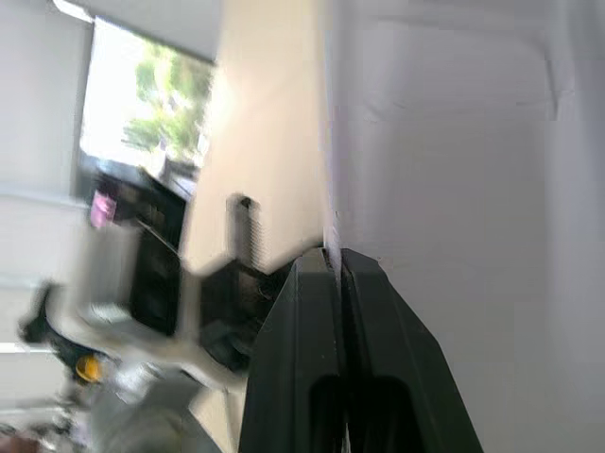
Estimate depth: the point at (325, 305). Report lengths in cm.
6.8cm
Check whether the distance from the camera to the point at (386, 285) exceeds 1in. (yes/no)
yes
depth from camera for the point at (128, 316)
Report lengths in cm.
13.0cm
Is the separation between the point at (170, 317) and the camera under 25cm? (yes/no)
yes
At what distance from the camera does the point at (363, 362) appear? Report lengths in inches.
2.4in
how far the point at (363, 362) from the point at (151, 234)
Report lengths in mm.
115mm
